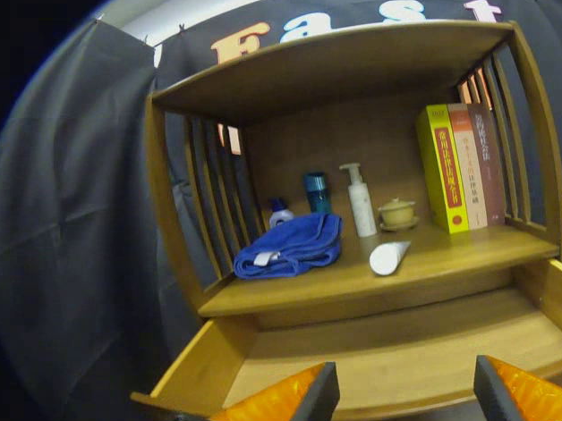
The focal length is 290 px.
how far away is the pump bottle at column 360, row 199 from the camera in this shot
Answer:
approximately 64.0 centimeters
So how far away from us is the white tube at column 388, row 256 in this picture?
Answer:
approximately 36.3 centimeters
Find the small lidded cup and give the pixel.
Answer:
column 396, row 213
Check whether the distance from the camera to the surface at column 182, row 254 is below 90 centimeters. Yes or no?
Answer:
yes
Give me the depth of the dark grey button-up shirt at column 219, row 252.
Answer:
I can't answer that: there isn't a dark grey button-up shirt in the photo.
